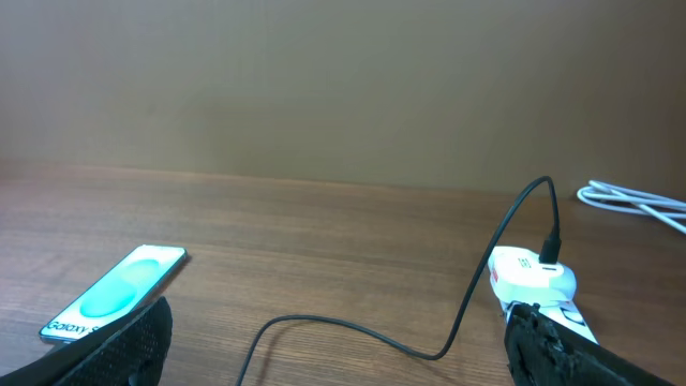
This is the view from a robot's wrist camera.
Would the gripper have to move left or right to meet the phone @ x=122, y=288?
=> left
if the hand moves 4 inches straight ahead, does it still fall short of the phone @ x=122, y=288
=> Yep.
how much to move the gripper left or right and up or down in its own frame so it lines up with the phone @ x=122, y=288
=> Left by 9.1 inches; down by 6.9 inches.
